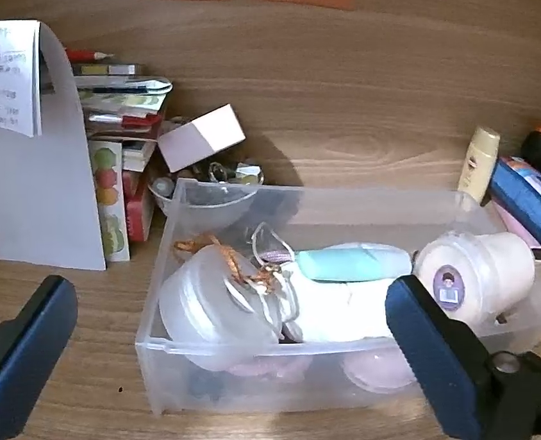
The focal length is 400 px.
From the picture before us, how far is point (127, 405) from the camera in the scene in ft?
0.718

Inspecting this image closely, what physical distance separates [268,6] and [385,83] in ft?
0.494

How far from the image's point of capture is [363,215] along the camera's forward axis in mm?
334

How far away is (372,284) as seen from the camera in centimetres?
21.2

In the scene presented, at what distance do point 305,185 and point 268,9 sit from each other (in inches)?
7.78

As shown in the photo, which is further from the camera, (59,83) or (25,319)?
(59,83)

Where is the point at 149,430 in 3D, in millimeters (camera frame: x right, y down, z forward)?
(-69, 130, 207)

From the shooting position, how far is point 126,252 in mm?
329

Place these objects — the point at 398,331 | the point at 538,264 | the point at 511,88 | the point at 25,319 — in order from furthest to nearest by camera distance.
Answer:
1. the point at 511,88
2. the point at 538,264
3. the point at 398,331
4. the point at 25,319

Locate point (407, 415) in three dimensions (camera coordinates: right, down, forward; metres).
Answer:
(0.093, 0.131, 0.228)

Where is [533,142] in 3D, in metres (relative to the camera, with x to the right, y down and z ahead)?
(0.330, -0.084, 0.404)

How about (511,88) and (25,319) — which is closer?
(25,319)

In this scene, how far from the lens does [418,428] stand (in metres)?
0.219

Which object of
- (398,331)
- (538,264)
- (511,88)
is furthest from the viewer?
(511,88)

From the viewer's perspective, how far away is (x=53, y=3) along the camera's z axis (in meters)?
0.299

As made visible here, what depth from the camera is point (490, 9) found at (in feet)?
1.172

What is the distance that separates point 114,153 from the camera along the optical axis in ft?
0.940

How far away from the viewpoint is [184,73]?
0.363m

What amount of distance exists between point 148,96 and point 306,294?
0.195 m

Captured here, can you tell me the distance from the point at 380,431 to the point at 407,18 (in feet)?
1.234

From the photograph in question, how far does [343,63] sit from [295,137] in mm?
94

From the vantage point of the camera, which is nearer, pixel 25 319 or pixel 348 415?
pixel 25 319

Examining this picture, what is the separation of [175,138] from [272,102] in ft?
0.391
